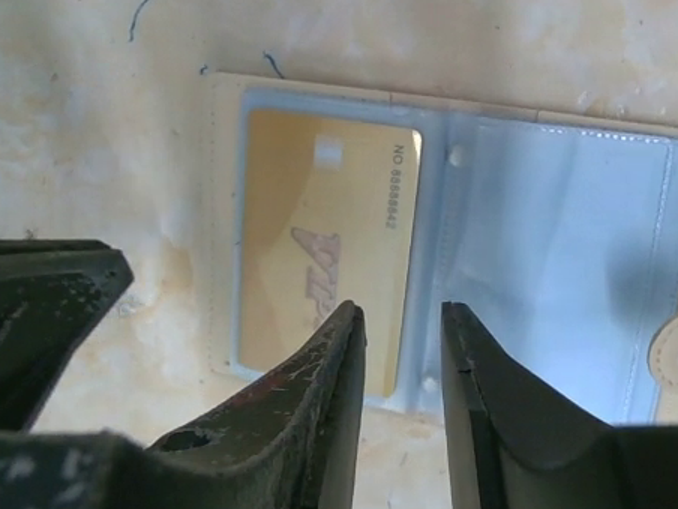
[request] Quick check: fingertips to the gold-orange card seen at (324, 234), along the approach axis, how far?
[reply] 2.0 inches
[request] The gold-orange card seen at (324, 234) sits on which side of the fingers, left or right?
[reply] left
